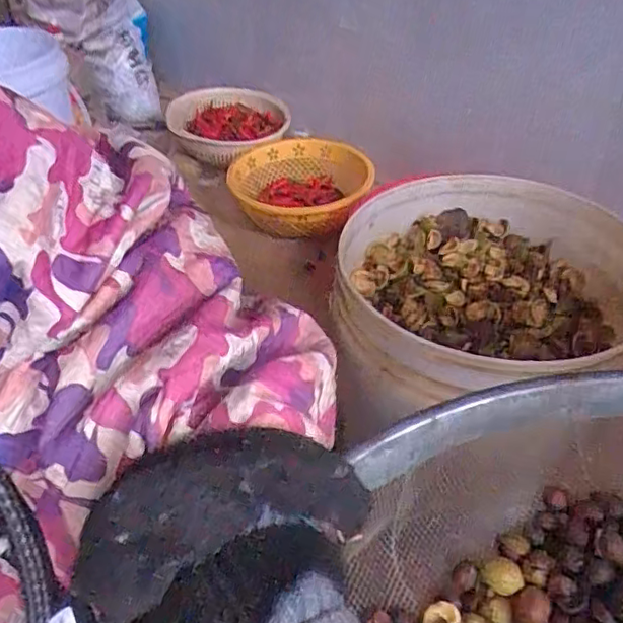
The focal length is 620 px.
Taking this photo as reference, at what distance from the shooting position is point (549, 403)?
1.115ft

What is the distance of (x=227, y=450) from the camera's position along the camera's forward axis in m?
0.198

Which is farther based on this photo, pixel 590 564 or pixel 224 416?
pixel 590 564

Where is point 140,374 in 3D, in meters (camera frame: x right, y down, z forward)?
(-0.062, 0.023, 0.222)

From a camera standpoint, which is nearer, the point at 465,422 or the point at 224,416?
the point at 224,416

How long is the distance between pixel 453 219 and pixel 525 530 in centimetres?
41.3

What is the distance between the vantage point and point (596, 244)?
0.690 meters

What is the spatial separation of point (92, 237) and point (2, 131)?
1.94 inches

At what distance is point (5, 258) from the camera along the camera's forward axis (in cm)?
20.7

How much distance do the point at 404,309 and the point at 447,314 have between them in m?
0.043

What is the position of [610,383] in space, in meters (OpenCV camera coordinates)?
(0.165, 0.040, 0.340)

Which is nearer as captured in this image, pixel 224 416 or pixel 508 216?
pixel 224 416

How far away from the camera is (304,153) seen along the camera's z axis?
1372mm

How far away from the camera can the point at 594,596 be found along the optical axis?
322 mm

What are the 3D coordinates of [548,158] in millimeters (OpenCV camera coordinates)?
(400, -258, 1038)

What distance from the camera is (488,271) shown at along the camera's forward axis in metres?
0.633

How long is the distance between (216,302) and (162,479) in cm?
8.0

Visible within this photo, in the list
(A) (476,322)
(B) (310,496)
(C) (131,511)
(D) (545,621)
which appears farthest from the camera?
(A) (476,322)

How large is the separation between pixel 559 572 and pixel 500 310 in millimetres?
317

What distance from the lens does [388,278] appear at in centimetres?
65.8

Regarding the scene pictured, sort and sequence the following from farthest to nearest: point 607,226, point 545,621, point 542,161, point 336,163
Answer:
point 336,163
point 542,161
point 607,226
point 545,621

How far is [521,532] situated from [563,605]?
1.76 inches

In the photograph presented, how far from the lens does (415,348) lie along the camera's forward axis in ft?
1.679
